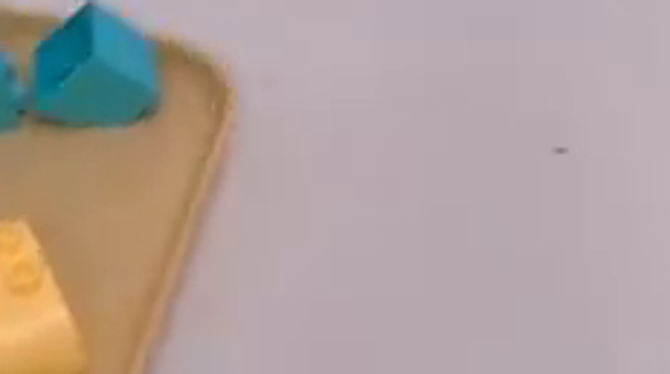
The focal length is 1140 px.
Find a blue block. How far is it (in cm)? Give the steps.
Pixel: (97, 65)
Opposite edges: (33, 63), (158, 63)
Size in the image = 158 − 33 = 125 px
True size ≈ 4.3 cm
Distance from the camera = focal length × true size ÷ size in the image = 1140 × 4.3 ÷ 125 = 39.2 cm
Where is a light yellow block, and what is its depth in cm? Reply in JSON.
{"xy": [18, 346], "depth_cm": 31.5}
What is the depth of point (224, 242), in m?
0.371
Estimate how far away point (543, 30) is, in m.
0.464
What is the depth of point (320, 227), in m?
0.380
